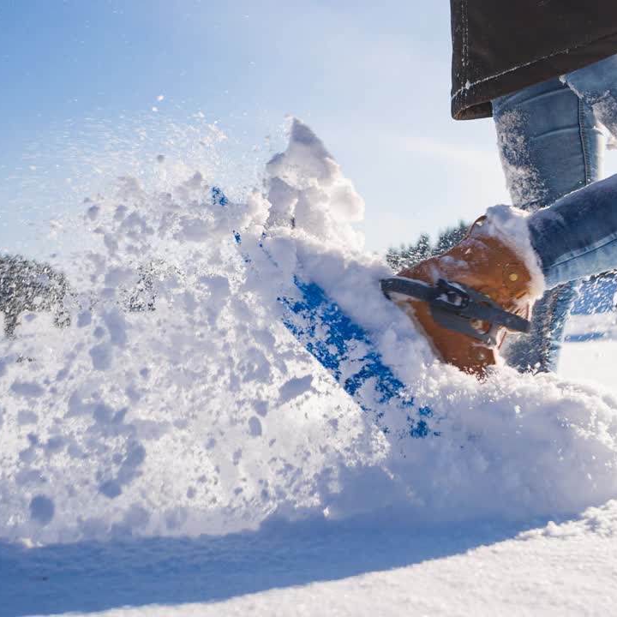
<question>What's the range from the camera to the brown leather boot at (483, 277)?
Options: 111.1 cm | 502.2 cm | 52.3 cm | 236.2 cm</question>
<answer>111.1 cm</answer>
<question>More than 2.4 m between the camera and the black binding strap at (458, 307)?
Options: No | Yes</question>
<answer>No</answer>
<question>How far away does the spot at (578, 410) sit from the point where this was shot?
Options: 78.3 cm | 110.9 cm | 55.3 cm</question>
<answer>110.9 cm</answer>
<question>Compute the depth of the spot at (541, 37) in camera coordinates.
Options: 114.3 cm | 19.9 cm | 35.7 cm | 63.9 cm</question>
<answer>114.3 cm</answer>
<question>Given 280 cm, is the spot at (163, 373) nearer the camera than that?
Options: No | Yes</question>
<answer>Yes</answer>
